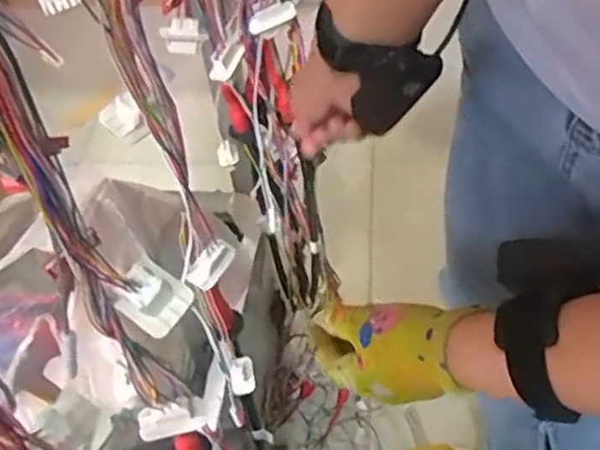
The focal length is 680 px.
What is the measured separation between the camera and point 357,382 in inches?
17.68

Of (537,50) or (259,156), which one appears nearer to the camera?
(537,50)

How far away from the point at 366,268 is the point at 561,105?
741 mm

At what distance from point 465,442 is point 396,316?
59.0 cm

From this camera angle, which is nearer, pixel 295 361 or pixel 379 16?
pixel 379 16

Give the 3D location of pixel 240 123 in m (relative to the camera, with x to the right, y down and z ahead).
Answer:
(-0.058, -0.100, 0.668)

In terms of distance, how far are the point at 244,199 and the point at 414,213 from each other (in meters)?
0.434

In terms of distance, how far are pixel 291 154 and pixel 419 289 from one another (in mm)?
504

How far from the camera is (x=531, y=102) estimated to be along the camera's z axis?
1.441 ft

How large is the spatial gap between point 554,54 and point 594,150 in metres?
0.064

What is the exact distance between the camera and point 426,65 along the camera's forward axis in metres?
0.414

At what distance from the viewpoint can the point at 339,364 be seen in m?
0.463

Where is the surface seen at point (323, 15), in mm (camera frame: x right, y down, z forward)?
(16, -140, 451)

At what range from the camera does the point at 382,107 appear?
1.491 ft

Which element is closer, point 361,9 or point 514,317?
point 514,317

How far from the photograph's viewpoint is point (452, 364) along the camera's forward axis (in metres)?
0.376

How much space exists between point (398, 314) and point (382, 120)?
134mm

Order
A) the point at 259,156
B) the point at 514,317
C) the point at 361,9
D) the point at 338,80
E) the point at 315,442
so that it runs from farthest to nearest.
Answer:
the point at 315,442
the point at 259,156
the point at 338,80
the point at 361,9
the point at 514,317

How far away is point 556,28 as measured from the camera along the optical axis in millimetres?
405

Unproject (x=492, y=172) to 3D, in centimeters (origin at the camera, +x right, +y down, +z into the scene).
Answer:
(14.4, -3.9, 50.4)

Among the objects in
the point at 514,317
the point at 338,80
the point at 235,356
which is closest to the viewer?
the point at 514,317

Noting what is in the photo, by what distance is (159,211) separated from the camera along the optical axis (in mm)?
681

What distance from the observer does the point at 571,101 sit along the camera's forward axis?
411mm
